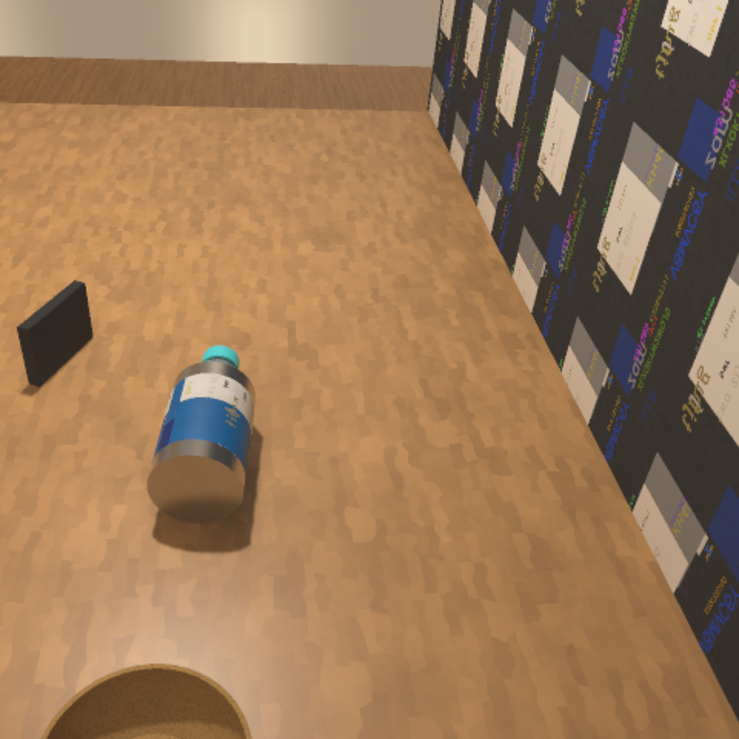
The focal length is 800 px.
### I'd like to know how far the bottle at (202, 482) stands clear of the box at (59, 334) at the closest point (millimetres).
122mm

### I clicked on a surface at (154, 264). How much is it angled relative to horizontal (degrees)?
0 degrees

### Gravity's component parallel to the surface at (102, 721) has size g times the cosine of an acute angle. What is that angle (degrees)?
42 degrees

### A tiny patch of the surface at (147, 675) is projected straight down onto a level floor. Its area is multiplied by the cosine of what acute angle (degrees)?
78 degrees

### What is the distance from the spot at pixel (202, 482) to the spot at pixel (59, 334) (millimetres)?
221mm

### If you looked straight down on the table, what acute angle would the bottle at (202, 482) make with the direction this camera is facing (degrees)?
5 degrees

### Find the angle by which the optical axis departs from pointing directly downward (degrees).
53 degrees

